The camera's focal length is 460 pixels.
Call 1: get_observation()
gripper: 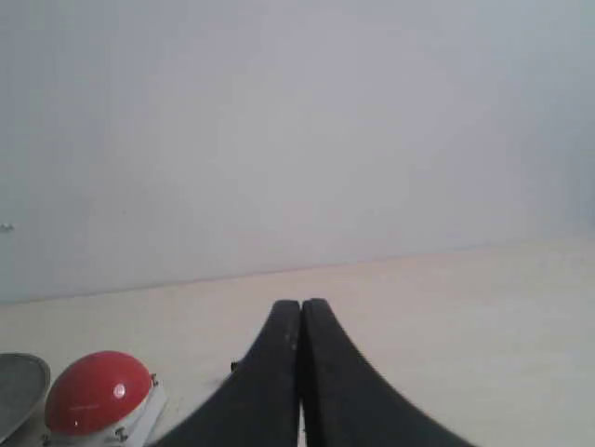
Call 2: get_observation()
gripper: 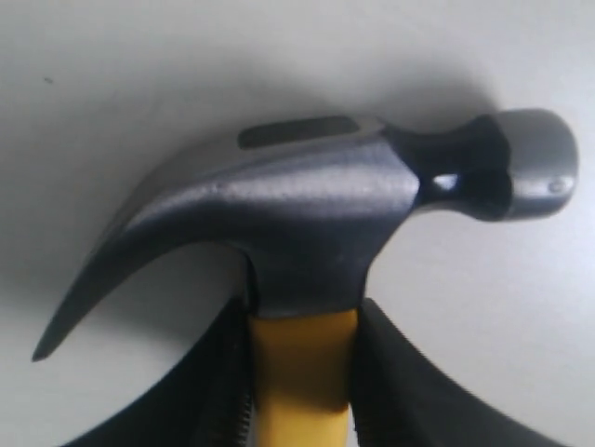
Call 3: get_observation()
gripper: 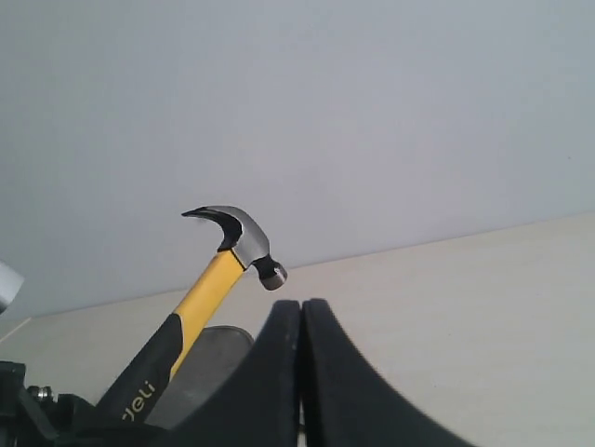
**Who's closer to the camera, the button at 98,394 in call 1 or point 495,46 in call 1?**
The button at 98,394 in call 1.

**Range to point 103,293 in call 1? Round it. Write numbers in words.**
Seventy-two centimetres.

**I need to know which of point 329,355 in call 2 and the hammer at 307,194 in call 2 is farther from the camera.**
Point 329,355 in call 2.

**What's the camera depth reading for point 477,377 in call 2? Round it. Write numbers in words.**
Fourteen centimetres.

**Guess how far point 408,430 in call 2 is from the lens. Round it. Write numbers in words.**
Seven centimetres.

